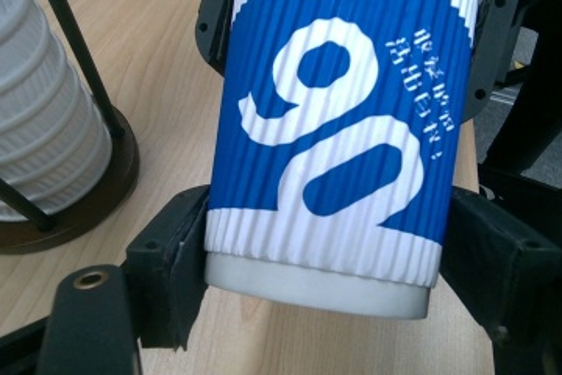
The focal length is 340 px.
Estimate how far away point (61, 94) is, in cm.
14.5
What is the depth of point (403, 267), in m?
0.065
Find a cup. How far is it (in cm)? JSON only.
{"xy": [333, 147], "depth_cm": 6.2}
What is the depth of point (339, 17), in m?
0.061
